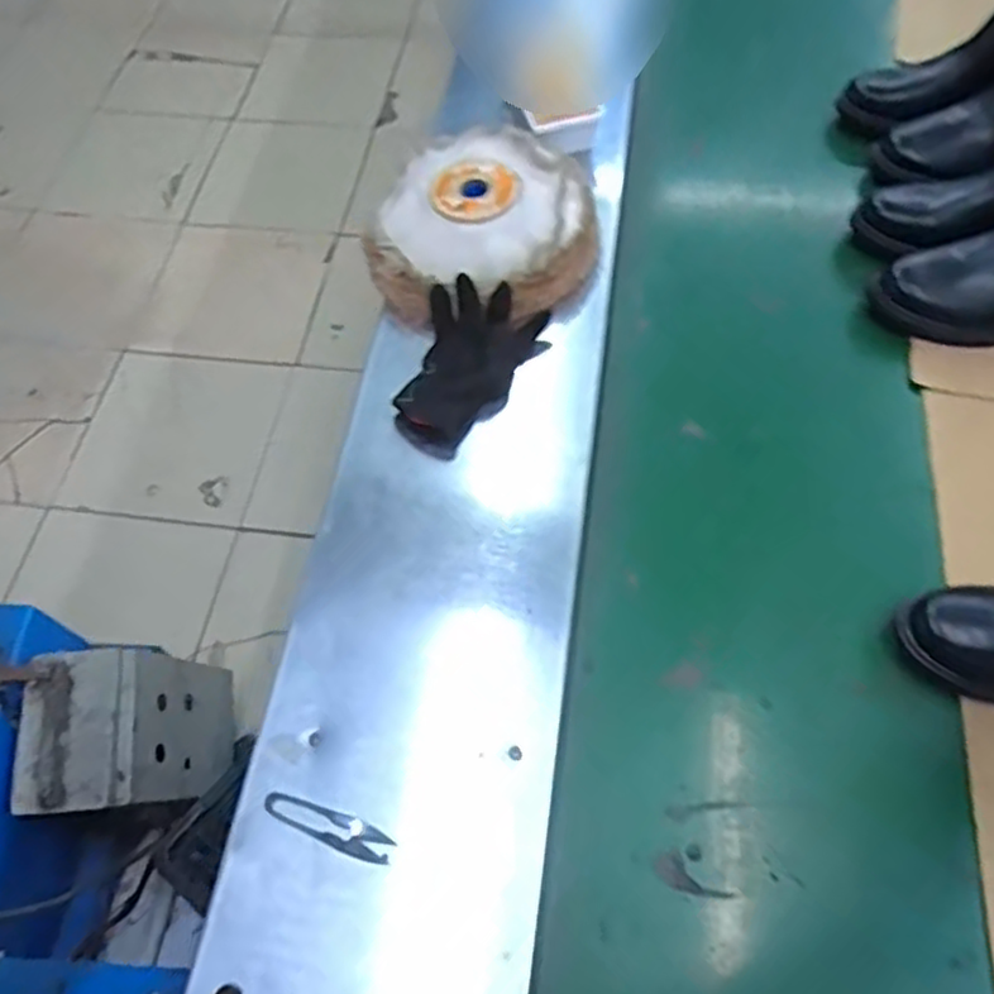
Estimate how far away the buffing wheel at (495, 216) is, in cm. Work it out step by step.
Edges: (363, 237), (599, 237)
Physical size ≈ 24.6 cm
Size in the image = 599 - 363 = 236 px
Focal length ≈ 810 px
Depth = focal length · physical size / size in the image = 810 · 24.6 / 236 = 84.4 cm
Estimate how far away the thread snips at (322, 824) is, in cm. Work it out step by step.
Edges: (266, 795), (390, 857)
Physical size ≈ 10.2 cm
Size in the image = √((390 - 266)² + (857 - 795)²) = 139 px
Depth = focal length · physical size / size in the image = 810 · 10.2 / 139 = 59.4 cm
